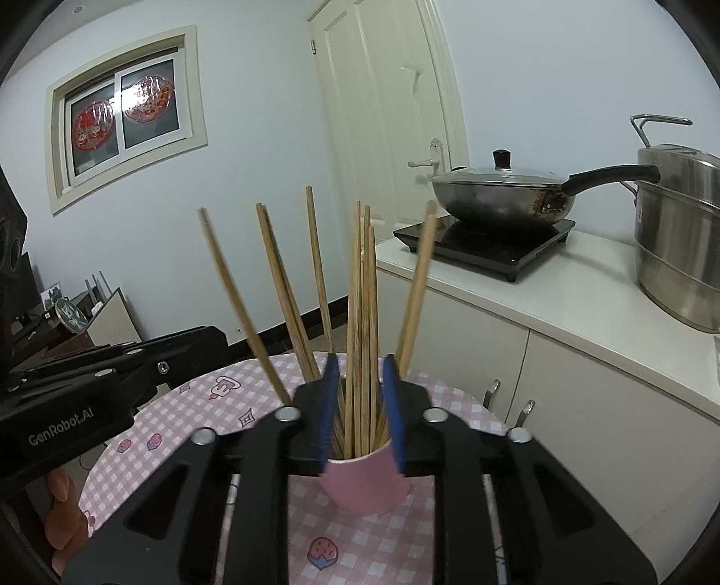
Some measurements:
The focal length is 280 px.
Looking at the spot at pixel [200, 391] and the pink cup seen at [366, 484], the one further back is the spot at pixel [200, 391].
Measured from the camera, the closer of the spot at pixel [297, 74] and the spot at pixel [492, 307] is the spot at pixel [492, 307].
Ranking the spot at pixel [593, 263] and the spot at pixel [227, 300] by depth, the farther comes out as the spot at pixel [227, 300].
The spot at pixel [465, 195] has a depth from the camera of 44 cm.
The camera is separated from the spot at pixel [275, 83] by 121 cm.
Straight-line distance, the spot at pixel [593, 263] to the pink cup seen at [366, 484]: 52 cm.
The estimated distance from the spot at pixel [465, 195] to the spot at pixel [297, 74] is 148 cm.
